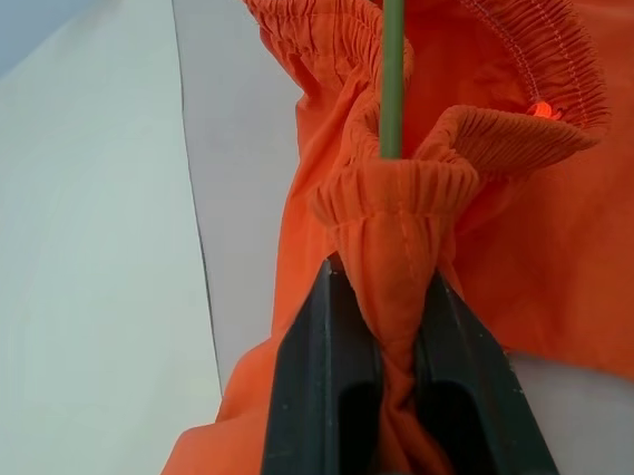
Query: Can you measure the elastic waistband near [398, 191] to the surface at [426, 318] (cm)? A rough figure will do. Leave out the unit.
Result: 2
Query: For this image, determine the depth of the surface at [223, 340]. Report lengths in cm. A rough figure will do. Leave out the unit.
Result: 30
Query: Compute the depth of the elastic waistband near [398, 191] in camera coordinates. Report lengths in cm. A rough figure will do. Leave out the unit.
Result: 6
